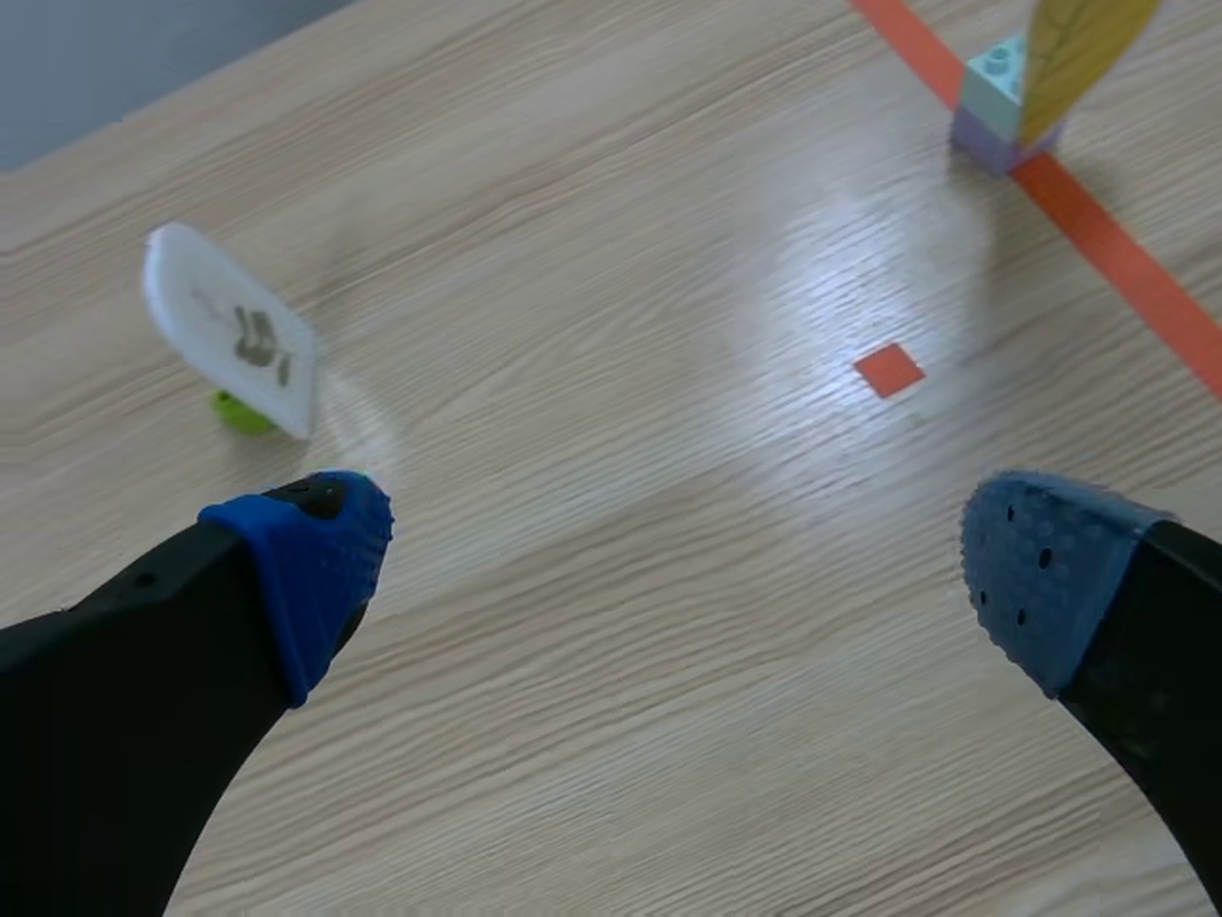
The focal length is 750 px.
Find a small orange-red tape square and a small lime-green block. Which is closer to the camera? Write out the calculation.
Small orange-red tape square: pixel (888, 367), depth ≈ 30.2 cm
Small lime-green block: pixel (235, 415), depth ≈ 35.4 cm
Depths: 30.2 < 35.4
Closer to the camera: small orange-red tape square
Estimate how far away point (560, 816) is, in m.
0.27
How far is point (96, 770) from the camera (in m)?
0.07
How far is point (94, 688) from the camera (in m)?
0.07
